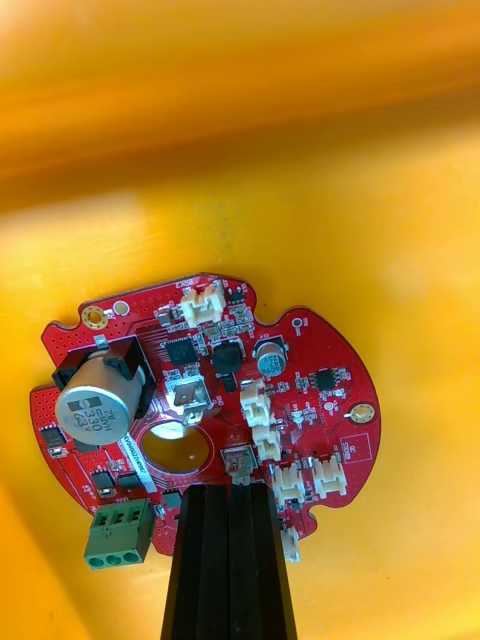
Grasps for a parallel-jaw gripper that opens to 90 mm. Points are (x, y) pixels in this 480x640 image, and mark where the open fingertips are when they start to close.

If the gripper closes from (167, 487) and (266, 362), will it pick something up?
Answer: No

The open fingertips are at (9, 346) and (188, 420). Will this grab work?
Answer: Yes

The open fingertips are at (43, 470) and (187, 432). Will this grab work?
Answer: No

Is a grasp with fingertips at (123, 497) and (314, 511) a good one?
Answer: No

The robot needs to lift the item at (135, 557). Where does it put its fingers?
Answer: [[60, 523], [183, 520]]

